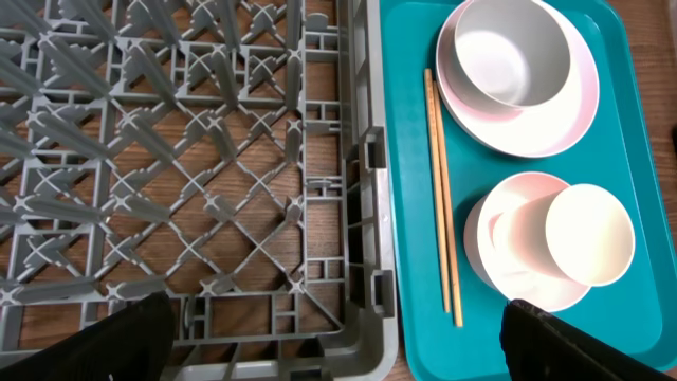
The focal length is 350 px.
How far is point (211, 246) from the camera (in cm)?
29.0
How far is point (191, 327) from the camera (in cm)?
27.0
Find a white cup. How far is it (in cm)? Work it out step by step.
Pixel: (565, 234)
Opposite edges: (554, 275), (578, 184)
Apparent span = √((578 − 554)² + (275 − 184)²) = 94 px
Real span ≈ 7.1 cm
Depth = focal length × real span / apparent span = 350 × 7.1 / 94 = 26.4 cm
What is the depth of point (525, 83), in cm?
36.8
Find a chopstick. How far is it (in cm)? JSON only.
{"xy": [436, 90], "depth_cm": 35.2}
